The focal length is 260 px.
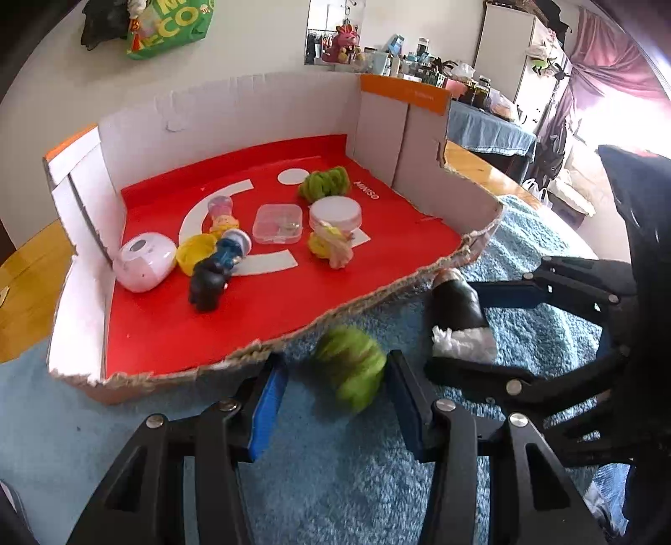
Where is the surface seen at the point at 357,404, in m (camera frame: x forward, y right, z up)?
(0.098, 0.009, -0.046)

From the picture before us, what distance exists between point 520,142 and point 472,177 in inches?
49.47

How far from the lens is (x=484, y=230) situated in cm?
11.6

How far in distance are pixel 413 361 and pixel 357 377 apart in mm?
43

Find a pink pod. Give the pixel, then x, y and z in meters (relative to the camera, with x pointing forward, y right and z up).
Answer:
(145, 262), at (0.125, -0.116, 0.017)

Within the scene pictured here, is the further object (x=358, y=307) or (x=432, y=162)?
(x=432, y=162)

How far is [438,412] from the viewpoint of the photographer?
7.0 centimetres

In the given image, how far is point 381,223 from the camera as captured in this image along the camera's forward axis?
0.193 m

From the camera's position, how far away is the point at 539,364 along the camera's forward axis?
12.9cm

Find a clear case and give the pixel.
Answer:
[278, 224]

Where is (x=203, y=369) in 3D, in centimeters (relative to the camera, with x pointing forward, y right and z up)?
(7.5, -4.4, -2.6)

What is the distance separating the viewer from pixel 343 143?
266 millimetres

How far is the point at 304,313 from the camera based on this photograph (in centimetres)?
13.6

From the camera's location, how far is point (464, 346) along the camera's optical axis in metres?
0.111

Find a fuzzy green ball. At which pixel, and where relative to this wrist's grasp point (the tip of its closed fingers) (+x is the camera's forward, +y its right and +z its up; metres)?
[350, 373], offset (-0.030, 0.006, 0.001)

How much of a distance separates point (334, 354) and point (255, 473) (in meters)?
0.066

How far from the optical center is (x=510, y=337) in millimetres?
141

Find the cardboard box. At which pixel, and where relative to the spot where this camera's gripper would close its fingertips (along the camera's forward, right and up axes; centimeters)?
(252, 109), offset (6.6, -8.2, 21.2)

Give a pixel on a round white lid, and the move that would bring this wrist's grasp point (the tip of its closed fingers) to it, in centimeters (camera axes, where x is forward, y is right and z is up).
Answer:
(336, 212), offset (5.0, 0.0, 9.2)

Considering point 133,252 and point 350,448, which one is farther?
point 133,252

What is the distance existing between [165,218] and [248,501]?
22.3cm

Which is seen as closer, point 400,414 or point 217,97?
point 400,414
